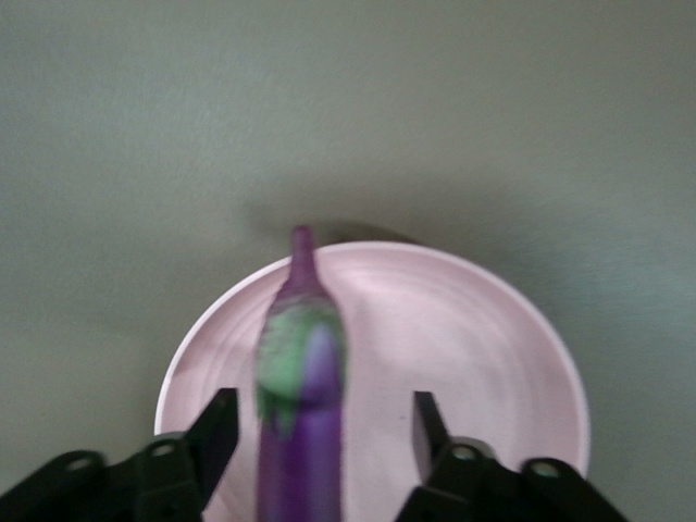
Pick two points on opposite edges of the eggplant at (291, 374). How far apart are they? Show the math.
True size ≈ 3.4 cm
Opposite edges: (256, 374), (345, 374)
Apparent size = 345 − 256 = 89 px
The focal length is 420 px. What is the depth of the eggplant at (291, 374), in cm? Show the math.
Depth = focal length × true size ÷ apparent size = 420 × 3.4 ÷ 89 = 16.0 cm
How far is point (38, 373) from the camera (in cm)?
21.6
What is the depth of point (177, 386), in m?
0.19
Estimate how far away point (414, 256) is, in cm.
18.2
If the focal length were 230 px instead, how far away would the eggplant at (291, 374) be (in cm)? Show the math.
Depth = focal length × true size ÷ apparent size = 230 × 3.4 ÷ 89 = 8.8 cm
